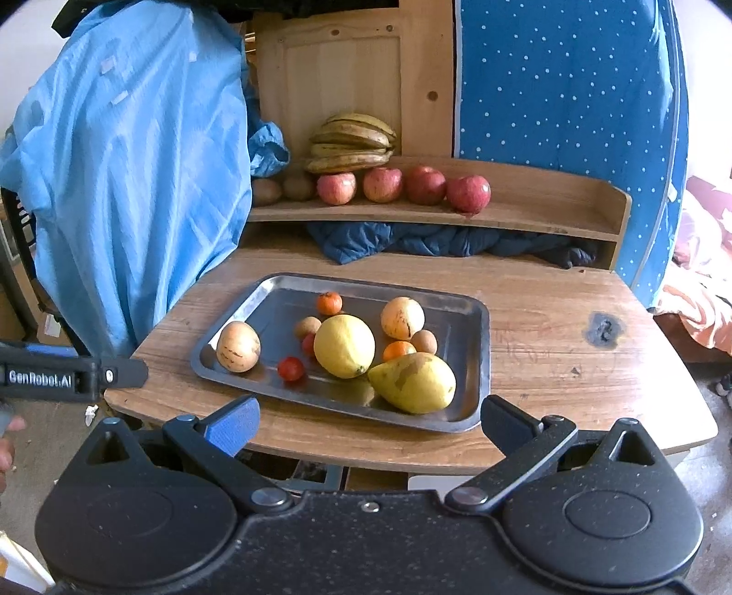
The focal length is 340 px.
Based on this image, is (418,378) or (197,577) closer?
(197,577)

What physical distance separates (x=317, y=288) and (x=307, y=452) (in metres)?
0.238

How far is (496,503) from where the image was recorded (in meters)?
0.054

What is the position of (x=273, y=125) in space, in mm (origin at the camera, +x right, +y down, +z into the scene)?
(-168, -329, 510)

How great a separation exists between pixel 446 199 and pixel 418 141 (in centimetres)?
11.4

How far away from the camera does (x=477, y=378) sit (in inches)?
12.11

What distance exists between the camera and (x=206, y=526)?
4.4 cm

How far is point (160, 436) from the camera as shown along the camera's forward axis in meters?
0.075

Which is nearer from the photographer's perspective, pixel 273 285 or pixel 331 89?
pixel 273 285

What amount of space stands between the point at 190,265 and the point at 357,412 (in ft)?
1.110

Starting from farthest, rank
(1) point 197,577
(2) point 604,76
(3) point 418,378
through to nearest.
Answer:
(2) point 604,76, (3) point 418,378, (1) point 197,577

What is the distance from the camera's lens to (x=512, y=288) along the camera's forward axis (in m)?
0.446

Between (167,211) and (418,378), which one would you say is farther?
(167,211)

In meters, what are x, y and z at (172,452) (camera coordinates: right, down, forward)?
(-0.051, 0.036, 0.073)

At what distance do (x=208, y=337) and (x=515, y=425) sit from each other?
34.4cm

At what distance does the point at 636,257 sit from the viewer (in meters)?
0.520

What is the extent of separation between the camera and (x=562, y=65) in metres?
0.385

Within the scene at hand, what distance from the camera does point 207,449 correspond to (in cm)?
6.9

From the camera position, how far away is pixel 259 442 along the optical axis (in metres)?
0.264

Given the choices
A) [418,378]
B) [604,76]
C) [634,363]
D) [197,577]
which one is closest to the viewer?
[197,577]

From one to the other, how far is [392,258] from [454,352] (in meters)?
0.220

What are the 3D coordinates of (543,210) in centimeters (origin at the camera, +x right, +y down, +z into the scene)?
(29.7, -18.2, 51.7)

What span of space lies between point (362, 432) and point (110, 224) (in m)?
0.413
